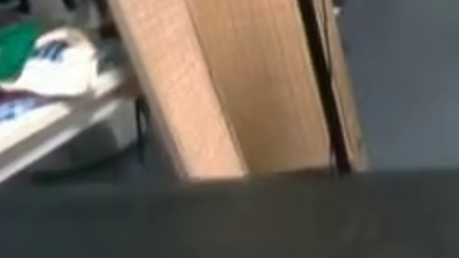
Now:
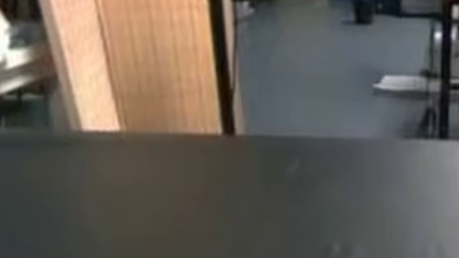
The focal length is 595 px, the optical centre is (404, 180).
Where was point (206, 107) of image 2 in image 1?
[312, 92]
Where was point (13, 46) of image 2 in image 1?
[101, 70]
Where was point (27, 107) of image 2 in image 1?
hidden
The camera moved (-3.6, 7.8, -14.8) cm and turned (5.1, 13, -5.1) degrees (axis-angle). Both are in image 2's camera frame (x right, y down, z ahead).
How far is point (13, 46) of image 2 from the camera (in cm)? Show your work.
In image 1: (101, 70)
Lens distortion: too large to triangulate
Estimated depth ≈ 103.3 cm
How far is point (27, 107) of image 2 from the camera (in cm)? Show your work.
In image 1: hidden, so can't triangulate
Estimated depth ≈ 279.6 cm
